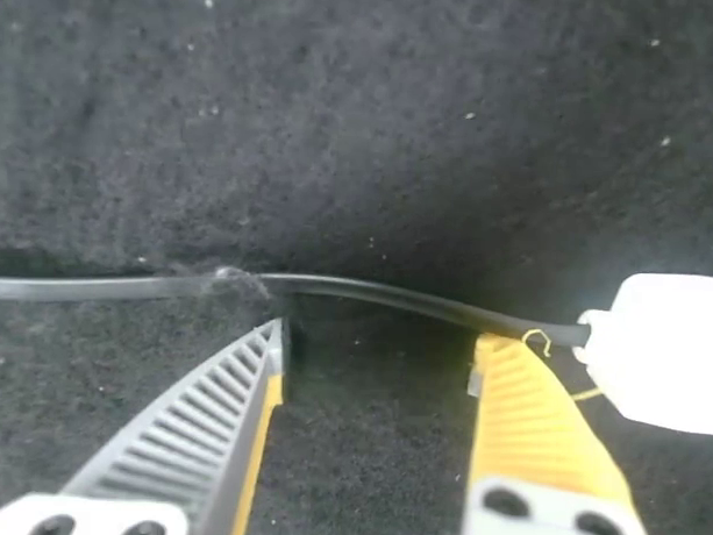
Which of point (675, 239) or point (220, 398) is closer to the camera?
point (220, 398)

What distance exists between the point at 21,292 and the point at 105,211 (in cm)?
2.6

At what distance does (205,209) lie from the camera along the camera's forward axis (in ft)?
0.337

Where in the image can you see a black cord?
(362, 295)

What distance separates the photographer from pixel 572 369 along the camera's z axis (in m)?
0.127

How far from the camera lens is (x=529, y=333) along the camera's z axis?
118 mm

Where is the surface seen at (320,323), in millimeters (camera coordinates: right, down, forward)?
(-8, 12, 117)

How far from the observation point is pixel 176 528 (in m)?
0.064

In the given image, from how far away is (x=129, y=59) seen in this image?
0.297ft

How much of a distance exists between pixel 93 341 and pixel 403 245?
2.74 inches

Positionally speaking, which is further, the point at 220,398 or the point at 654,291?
the point at 654,291

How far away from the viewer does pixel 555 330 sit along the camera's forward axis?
11.9 centimetres

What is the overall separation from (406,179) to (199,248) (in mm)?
44

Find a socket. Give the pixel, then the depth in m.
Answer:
[664, 350], 0.110 m

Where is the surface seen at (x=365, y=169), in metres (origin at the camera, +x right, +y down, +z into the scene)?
(0.002, -0.019, 0.102)

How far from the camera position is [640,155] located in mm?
106

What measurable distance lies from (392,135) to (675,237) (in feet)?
0.213

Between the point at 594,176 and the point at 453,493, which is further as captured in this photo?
the point at 453,493

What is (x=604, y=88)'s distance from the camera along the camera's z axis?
0.100 m
